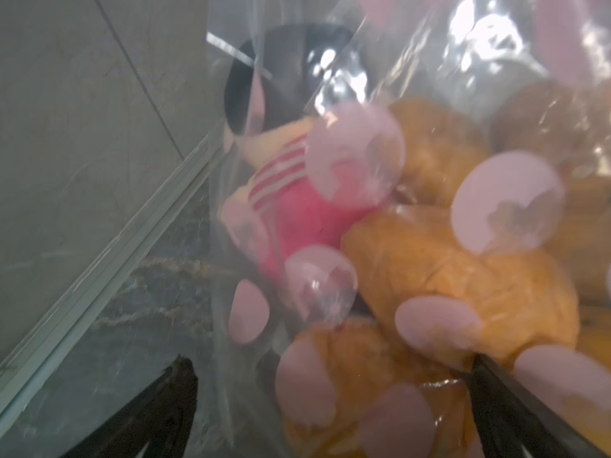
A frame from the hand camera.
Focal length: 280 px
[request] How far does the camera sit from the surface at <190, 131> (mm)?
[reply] 325
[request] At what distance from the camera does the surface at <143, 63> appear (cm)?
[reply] 25.8
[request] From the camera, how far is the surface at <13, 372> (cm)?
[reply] 20.1
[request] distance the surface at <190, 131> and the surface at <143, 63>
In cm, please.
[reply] 7.7
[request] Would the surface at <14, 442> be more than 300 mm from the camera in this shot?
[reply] nope
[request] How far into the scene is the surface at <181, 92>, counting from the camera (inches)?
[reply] 11.8
